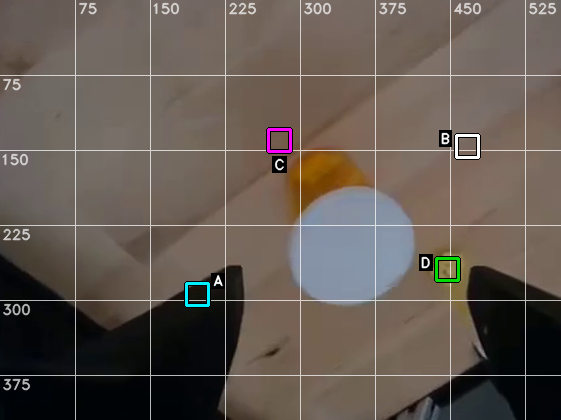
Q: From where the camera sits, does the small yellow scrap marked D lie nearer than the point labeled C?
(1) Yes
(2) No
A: (2) No
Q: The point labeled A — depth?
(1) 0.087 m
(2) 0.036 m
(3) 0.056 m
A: (1) 0.087 m
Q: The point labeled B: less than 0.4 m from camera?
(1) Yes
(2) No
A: (1) Yes
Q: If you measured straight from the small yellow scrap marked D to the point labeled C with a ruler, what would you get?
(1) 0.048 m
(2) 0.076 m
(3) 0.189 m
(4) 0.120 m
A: (4) 0.120 m
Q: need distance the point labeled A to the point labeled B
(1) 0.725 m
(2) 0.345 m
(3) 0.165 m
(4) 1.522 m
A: (3) 0.165 m
